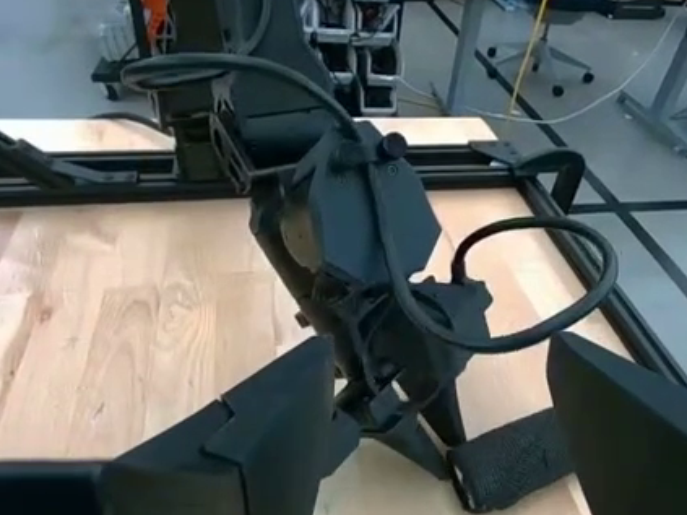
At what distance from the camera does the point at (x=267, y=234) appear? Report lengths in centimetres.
30.6 cm
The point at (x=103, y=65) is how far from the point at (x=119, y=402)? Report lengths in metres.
2.663 m
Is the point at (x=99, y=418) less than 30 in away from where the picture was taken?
Yes
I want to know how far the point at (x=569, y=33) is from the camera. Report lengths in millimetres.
3702 mm
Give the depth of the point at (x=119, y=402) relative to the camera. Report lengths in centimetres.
38.5 cm
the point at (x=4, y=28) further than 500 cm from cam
No
